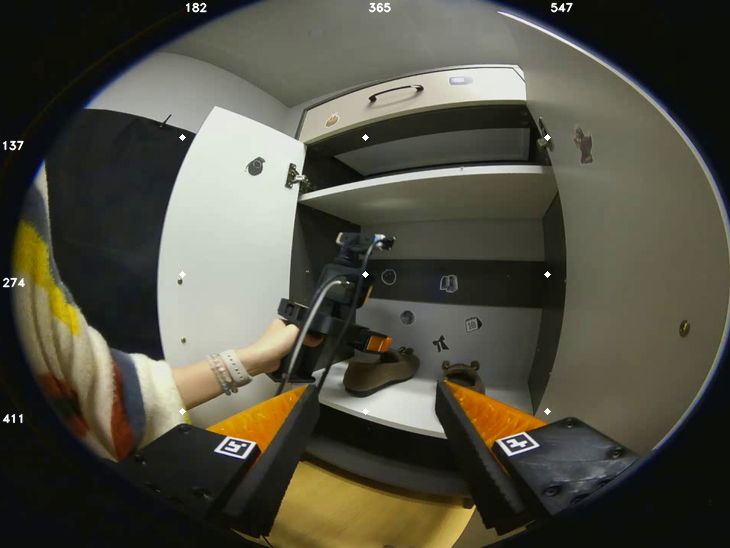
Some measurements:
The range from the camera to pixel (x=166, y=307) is 257 mm.
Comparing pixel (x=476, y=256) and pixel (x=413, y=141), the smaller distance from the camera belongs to pixel (x=413, y=141).
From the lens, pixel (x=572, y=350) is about 168 mm away.
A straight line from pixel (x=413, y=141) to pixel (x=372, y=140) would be 92 mm long.
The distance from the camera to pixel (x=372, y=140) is 465 mm.
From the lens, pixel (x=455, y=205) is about 462 mm away.
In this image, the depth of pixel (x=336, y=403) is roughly 397 mm.
